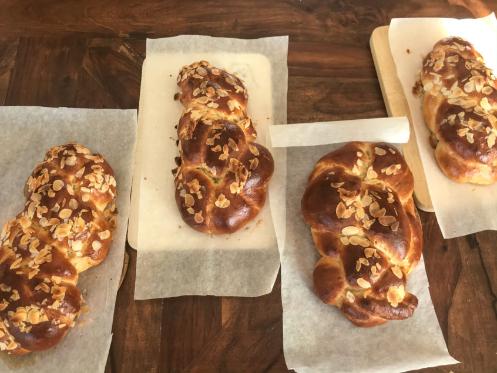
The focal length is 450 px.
Planning a pinch grasp: is the braided bread loaf near (363, 232) narrower than the 200 millimeters finger gap?
A: Yes
B: No
-> A
distance camera the wooden cutting board near (399, 110)
A: 1438 millimeters
B: 329 millimeters
C: 688 millimeters
-> C
Would the white baking paper near (158, 209) make it through a 100 millimeters-wide passage?
A: No
B: Yes
-> A
Estimate the actual length of the wooden cutting board near (399, 110).
A: 294 millimeters
B: 160 millimeters
-> A
